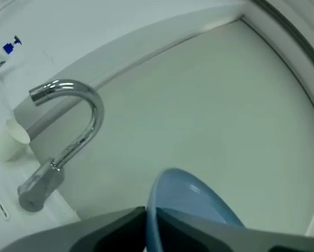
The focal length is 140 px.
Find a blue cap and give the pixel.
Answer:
(10, 50)

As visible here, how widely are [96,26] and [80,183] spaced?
1.846ft

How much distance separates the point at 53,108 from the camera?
424 mm

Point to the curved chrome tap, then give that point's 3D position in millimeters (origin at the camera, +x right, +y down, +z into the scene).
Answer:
[96, 111], at (-102, -26, 220)

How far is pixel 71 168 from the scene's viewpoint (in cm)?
40.0

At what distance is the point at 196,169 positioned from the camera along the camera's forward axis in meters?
0.483

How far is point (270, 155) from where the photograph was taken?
57.4 cm

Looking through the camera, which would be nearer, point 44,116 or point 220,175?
point 44,116

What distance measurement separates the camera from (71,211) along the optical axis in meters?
0.252

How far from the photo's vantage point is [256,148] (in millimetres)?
568

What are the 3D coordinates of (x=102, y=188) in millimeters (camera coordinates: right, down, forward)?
(-181, 206, 402)

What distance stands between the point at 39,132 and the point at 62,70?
25.6cm

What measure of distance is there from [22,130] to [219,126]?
666mm

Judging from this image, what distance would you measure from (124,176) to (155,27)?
0.591 meters

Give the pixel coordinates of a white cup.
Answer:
(8, 144)

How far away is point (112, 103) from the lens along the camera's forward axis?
50.5cm

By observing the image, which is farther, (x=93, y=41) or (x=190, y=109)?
(x=190, y=109)

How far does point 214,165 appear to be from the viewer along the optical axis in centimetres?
50.0

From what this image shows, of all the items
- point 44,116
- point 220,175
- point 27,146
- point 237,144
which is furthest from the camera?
point 237,144

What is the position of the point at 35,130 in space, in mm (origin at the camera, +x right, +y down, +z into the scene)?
(-453, 6, 403)
